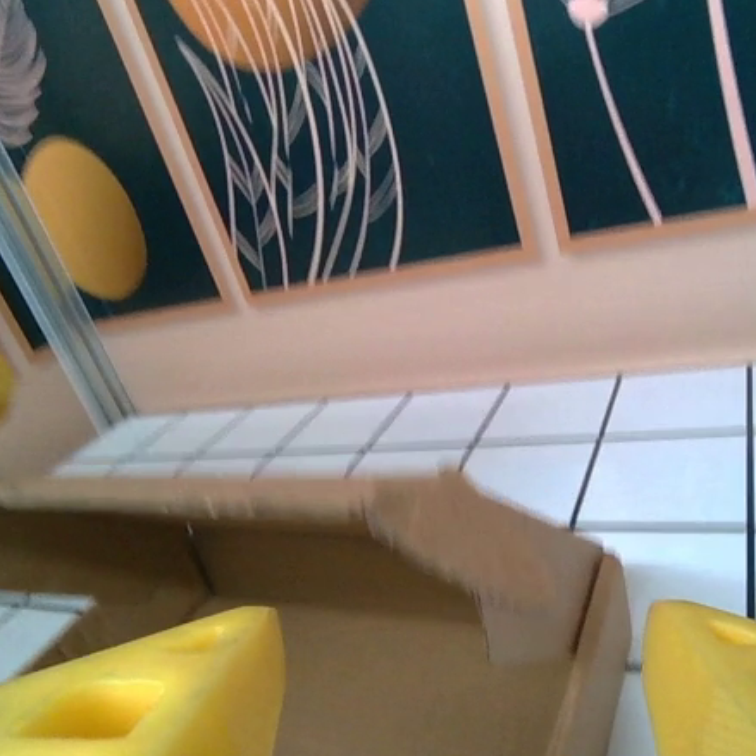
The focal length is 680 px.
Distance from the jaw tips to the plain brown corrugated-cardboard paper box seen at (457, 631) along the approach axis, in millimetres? 195 millimetres
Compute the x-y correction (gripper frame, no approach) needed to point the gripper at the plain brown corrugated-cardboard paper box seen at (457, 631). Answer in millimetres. 2 millimetres right and 200 millimetres down
